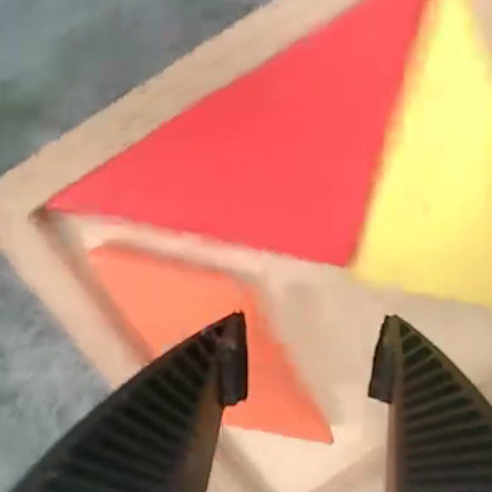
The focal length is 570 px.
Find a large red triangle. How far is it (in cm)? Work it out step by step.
Pixel: (266, 165)
Opposite edges: (239, 78), (350, 257)
Apparent span = √((350 - 239)² + (257 - 78)²) = 211 px
Actual span ≈ 4.9 cm
Depth = focal length · actual span / apparent span = 570 · 4.9 / 211 = 13.2 cm
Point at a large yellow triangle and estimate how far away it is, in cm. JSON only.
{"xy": [466, 226], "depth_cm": 13.5}
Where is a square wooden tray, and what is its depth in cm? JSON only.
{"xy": [280, 488], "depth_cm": 15.9}
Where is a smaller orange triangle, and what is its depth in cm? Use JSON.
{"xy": [169, 298], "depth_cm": 14.0}
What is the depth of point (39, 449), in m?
0.156
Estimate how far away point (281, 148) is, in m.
0.129
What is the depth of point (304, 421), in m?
0.150
